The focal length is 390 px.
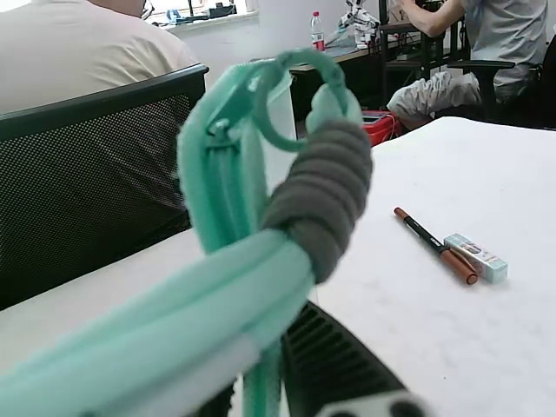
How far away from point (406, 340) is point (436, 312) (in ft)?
0.103

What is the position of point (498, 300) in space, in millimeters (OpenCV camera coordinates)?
(146, 63, 261)

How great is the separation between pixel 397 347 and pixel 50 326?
29.5cm

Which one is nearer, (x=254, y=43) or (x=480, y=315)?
(x=480, y=315)

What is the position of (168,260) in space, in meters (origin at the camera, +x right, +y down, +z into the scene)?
(-0.109, 0.055, 0.390)

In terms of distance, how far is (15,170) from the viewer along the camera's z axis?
1.568ft

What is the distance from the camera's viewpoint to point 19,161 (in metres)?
0.475

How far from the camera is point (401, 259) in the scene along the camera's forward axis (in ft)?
1.027

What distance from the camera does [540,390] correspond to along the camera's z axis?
20.8 cm

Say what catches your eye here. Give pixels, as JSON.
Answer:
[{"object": "brown pen", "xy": [434, 247]}, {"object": "pouch", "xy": [234, 261]}]

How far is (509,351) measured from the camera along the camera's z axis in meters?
0.230

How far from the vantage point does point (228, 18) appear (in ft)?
7.451

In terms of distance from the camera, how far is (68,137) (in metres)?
0.494

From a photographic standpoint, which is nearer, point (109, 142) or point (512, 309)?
point (512, 309)

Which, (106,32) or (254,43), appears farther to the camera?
(254,43)

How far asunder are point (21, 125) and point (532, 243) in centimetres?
53.8

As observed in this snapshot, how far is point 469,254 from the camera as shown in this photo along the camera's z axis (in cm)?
28.1

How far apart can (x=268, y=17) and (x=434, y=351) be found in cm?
243.7
